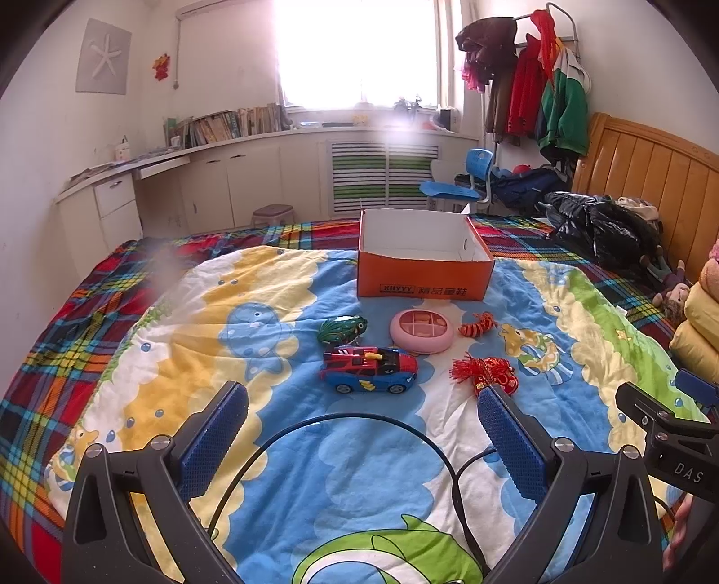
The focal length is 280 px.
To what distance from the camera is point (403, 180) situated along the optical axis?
1.952 metres

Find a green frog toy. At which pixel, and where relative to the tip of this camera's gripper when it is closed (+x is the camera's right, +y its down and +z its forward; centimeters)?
[343,328], offset (-2.2, -0.1, 24.1)

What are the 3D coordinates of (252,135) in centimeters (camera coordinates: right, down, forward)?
(-73.7, -115.2, 155.2)

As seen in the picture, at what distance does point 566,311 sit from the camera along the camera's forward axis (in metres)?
0.431

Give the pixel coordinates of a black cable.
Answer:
(359,415)

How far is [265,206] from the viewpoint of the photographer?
1781 millimetres

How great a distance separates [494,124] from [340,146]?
3.501 ft

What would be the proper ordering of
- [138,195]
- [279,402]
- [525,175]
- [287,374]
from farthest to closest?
[138,195], [525,175], [287,374], [279,402]

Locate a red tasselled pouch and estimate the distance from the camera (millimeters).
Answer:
(488,373), 298 millimeters

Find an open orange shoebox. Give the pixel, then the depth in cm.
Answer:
[423,272], 41.9 cm

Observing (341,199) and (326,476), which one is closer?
(326,476)

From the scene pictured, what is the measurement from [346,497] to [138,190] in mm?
2265

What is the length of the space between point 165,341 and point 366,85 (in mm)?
2166

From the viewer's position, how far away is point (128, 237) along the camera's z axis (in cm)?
103.5

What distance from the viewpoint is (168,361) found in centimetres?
32.2

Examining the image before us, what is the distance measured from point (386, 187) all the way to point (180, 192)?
156.3 cm

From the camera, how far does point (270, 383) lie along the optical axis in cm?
31.6

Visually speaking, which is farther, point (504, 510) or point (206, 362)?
point (206, 362)

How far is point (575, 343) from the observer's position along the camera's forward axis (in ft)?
1.152

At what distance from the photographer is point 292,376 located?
0.326 meters

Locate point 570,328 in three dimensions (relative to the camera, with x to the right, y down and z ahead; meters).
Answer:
(0.378, 0.044, 0.390)

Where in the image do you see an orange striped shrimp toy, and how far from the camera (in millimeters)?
(477,326), 381 millimeters

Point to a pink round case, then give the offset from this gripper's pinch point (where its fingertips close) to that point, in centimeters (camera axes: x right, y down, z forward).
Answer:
[421, 332], offset (8.4, 0.4, 23.8)
